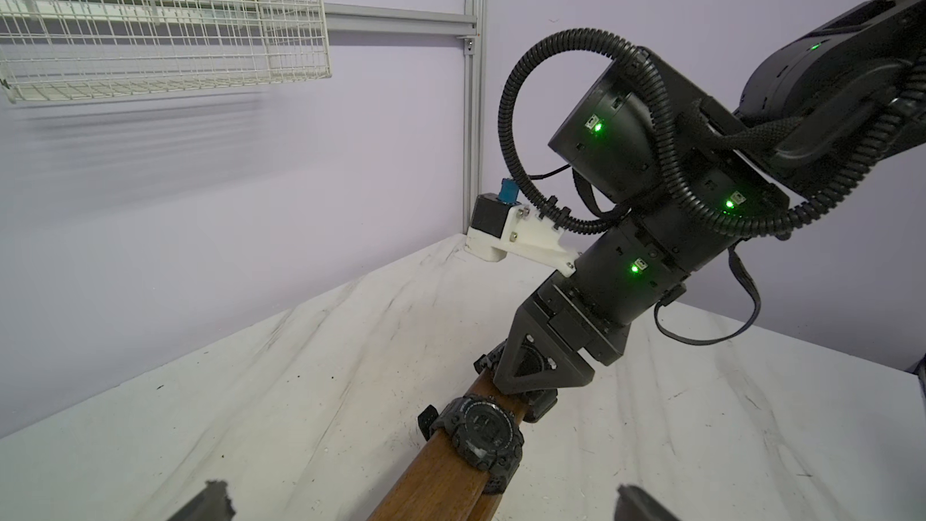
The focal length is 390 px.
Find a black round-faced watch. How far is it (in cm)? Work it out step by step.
Position in the image: (483, 431)
Edges: (463, 458), (512, 417)
Size in pixels = √((512 − 463)² + (458 − 417)²) = 64 px
Physical size ≈ 4.9 cm
Distance from the camera = focal length × physical size / size in pixels = 390 × 4.9 / 64 = 29.9 cm
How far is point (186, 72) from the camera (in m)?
0.454
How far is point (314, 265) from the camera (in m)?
0.666
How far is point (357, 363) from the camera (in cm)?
50.8
